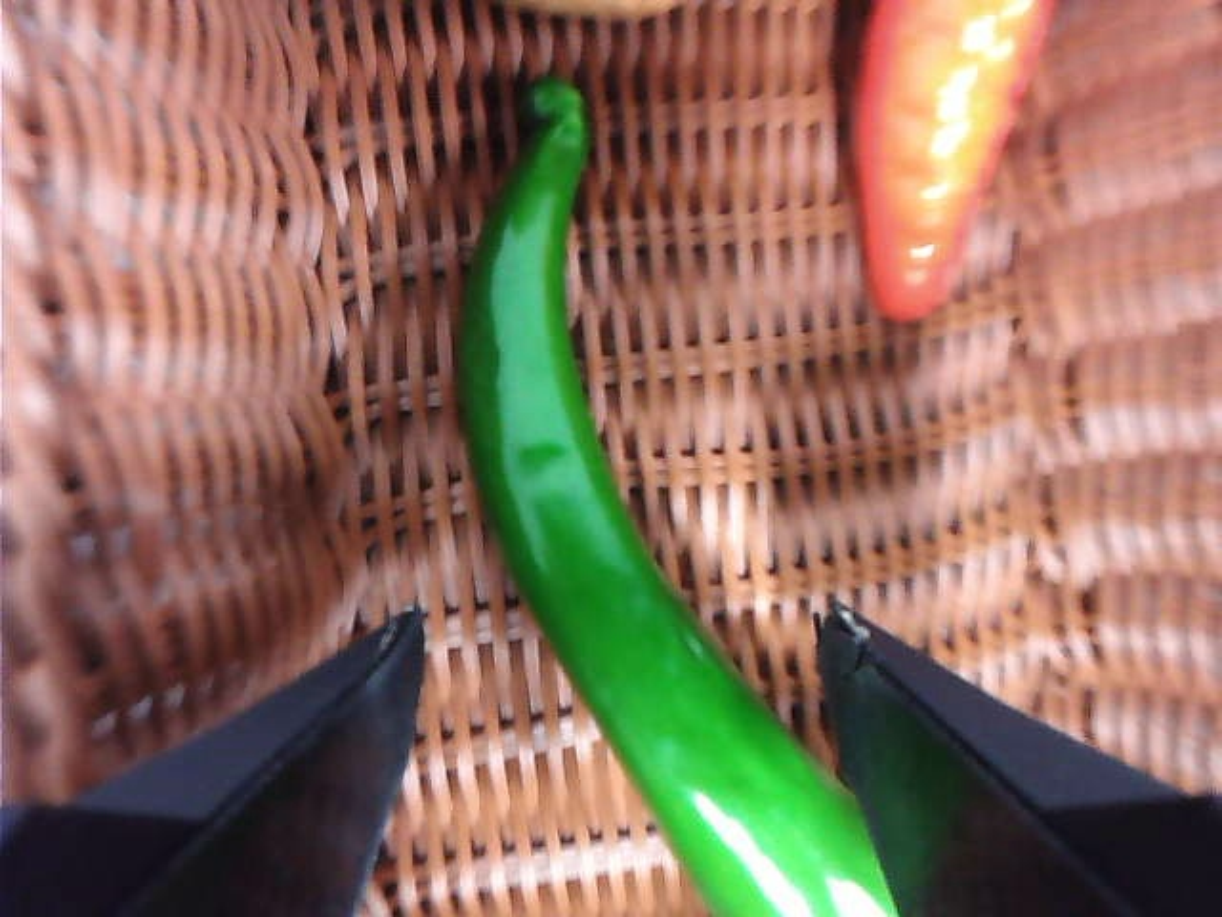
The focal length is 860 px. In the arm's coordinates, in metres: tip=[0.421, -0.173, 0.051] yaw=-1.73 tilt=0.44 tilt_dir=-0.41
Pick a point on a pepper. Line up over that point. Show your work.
Pepper: pixel (575, 518)
Going straight down, the gripper lands at: (624, 635)
Gap right in the picture ≈ -0.007 m
Gap up in the picture ≈ 0.018 m
Picture right, in the arm's axes = (cos(yaw), sin(yaw)) = (cos(-1.73), sin(-1.73)) = (-0.159, -0.987)
Picture up, in the arm's axes = (-sin(yaw), cos(yaw)) = (0.987, -0.159)
Move = gap right · picture right + gap up · picture up = -0.007 · (-0.159, -0.987) + 0.018 · (0.987, -0.159) = (0.019, 0.004) m
New position = tip + move = (0.421, -0.173) + (0.019, 0.004) = (0.440, -0.169) m
Length of the move = √(0.019² + 0.004²) = 0.019 m
Already lined up (within 0.02 m)? 0.019 < 0.02, so yes
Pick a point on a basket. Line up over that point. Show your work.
Basket: pixel (193, 383)
Going straight down, the gripper lands at: (624, 635)
Gap right in the picture ≈ -0.061 m
Gap up in the picture ≈ 0.038 m
Picture right, in the arm's axes = (cos(yaw), sin(yaw)) = (cos(-1.73), sin(-1.73)) = (-0.159, -0.987)
Picture up, in the arm's axes = (-sin(yaw), cos(yaw)) = (0.987, -0.159)
Move = gap right · picture right + gap up · picture up = -0.061 · (-0.159, -0.987) + 0.038 · (0.987, -0.159) = (0.047, 0.054) m
New position = tip + move = (0.421, -0.173) + (0.047, 0.054) = (0.468, -0.119) m
Length of the move = √(0.047² + 0.054²) = 0.072 m
Already lined up (within 0.02 m)? 0.072 ≥ 0.02, so no
